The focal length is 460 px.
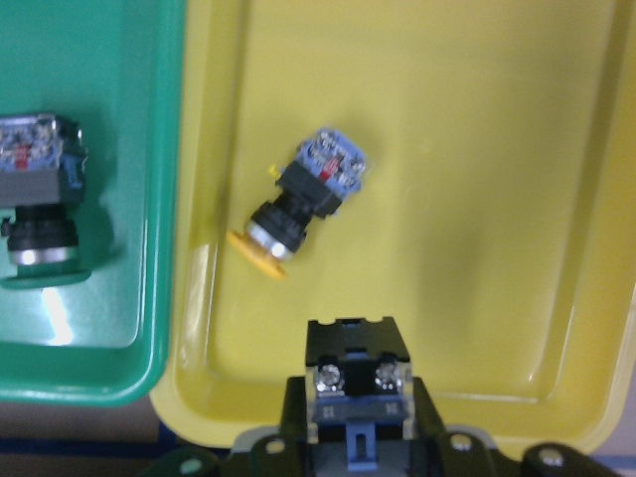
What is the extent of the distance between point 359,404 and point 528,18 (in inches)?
8.97

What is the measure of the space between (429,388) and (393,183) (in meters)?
0.123

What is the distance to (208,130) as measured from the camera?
0.220m

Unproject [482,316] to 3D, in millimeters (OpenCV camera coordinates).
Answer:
(95, 45, 270)

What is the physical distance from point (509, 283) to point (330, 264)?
106 mm

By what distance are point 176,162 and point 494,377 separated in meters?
0.217

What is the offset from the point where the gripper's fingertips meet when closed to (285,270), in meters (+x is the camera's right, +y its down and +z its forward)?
(-0.031, -0.040, 0.094)

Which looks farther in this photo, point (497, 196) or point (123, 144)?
point (497, 196)

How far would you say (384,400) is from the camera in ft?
0.400

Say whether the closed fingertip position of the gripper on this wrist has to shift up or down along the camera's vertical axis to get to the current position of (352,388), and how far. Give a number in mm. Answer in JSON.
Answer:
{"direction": "up", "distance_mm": 18}

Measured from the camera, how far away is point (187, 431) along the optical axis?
23.3cm

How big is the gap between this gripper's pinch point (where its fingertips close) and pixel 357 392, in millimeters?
41

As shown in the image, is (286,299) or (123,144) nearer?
(123,144)

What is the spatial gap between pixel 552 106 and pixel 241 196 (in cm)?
17.7

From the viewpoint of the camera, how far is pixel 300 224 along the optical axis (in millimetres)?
225

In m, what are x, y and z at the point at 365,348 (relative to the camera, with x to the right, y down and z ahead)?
(0.013, 0.031, 0.130)

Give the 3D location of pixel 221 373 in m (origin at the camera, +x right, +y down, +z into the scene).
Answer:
(-0.055, 0.074, 0.256)

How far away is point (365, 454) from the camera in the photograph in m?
0.117

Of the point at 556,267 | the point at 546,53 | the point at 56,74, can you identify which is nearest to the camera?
the point at 56,74

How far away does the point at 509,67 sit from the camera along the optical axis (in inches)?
9.81

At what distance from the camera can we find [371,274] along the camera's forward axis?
259mm

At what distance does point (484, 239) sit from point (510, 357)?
7.4 centimetres

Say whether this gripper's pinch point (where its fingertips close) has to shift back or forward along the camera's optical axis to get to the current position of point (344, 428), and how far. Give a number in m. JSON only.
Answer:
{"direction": "back", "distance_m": 0.042}

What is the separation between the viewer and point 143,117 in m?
0.230

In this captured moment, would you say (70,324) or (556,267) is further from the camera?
(556,267)

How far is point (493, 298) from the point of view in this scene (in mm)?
269

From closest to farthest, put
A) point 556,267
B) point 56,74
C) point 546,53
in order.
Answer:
point 56,74 < point 546,53 < point 556,267
